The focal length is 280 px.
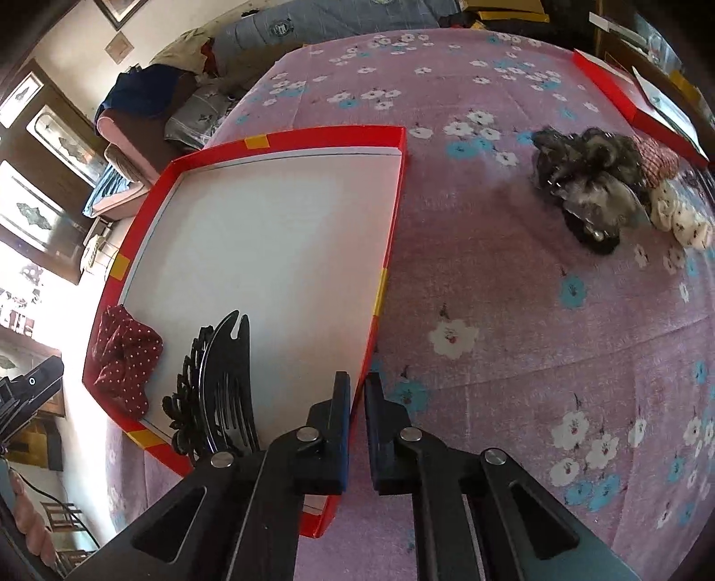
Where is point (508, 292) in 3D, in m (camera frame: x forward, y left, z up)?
(0.141, -0.090, 0.009)

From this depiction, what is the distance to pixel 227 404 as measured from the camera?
12.4 centimetres

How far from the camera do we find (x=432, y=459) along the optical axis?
0.065 m

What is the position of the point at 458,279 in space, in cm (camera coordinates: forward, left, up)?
(15.1, -6.1, 1.7)

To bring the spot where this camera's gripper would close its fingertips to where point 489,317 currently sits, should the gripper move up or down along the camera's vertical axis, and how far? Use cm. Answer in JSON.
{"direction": "up", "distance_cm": 3.1}

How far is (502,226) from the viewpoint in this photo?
6.08 inches

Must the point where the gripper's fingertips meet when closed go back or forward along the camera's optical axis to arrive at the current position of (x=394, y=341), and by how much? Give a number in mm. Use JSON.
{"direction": "forward", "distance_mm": 19}

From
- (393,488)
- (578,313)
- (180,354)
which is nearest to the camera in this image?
(393,488)

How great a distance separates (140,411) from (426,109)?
36.8cm

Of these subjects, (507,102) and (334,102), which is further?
(334,102)

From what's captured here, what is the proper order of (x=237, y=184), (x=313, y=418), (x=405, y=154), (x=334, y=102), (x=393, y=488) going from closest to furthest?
1. (x=393, y=488)
2. (x=313, y=418)
3. (x=405, y=154)
4. (x=237, y=184)
5. (x=334, y=102)

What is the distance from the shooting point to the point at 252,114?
28.0 cm

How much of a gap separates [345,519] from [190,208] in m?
0.283

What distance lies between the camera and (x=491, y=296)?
5.62 inches

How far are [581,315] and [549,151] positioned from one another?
0.102 metres

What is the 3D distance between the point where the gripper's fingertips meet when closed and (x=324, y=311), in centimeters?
4.9

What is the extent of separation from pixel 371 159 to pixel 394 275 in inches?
3.98

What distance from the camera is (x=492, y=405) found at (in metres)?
0.124

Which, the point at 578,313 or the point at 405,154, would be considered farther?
the point at 405,154

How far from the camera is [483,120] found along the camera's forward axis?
0.191 metres

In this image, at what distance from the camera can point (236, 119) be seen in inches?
11.31

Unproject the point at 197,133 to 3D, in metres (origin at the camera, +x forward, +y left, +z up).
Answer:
(1.045, 0.811, 0.912)

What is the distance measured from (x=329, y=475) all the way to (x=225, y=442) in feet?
0.265

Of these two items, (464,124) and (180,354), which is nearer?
(180,354)

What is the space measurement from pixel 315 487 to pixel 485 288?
133 mm

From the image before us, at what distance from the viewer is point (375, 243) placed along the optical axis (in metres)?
0.165

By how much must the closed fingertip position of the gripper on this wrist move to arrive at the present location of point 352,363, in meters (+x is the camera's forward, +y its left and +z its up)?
(0.014, 0.001, 0.008)
